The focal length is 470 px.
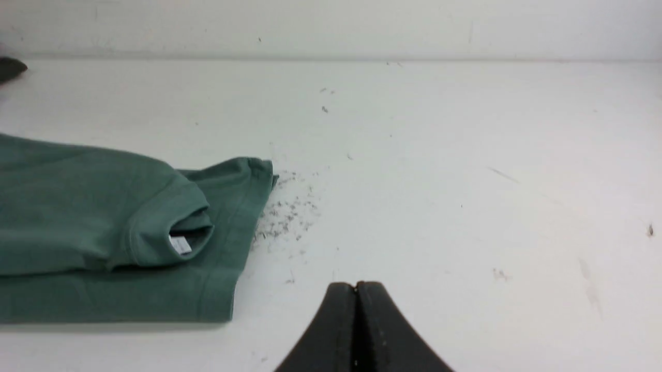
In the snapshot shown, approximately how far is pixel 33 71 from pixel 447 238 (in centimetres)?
80.0

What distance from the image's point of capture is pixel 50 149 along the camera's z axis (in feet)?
1.46

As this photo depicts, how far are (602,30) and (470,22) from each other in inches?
8.13

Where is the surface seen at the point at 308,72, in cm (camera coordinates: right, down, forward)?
(-5.4, -20.3, 77.8)

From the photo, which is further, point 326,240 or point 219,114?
point 219,114

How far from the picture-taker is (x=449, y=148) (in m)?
0.55

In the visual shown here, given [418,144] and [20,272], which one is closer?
[20,272]

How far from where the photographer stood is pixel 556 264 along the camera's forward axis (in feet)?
1.27

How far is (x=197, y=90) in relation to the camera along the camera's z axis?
0.73 meters

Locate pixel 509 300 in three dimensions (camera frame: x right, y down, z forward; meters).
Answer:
(0.127, 0.080, 0.355)

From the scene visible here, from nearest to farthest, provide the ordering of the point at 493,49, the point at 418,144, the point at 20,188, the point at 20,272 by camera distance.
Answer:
the point at 20,272
the point at 20,188
the point at 418,144
the point at 493,49

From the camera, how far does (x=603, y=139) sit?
0.56 m

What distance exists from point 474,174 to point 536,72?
345 mm

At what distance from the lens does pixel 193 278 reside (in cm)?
34.2

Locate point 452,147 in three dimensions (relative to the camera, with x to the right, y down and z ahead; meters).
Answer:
(0.131, -0.056, 0.554)

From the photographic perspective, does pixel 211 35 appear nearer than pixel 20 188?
No

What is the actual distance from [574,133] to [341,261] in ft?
1.19

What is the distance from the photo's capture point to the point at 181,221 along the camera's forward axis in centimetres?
37.7

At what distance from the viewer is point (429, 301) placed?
35.6cm

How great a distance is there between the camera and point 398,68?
2.543ft

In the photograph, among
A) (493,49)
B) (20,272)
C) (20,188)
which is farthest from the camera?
(493,49)

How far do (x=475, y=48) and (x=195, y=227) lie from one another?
0.59 metres

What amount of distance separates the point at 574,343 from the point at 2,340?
402 mm
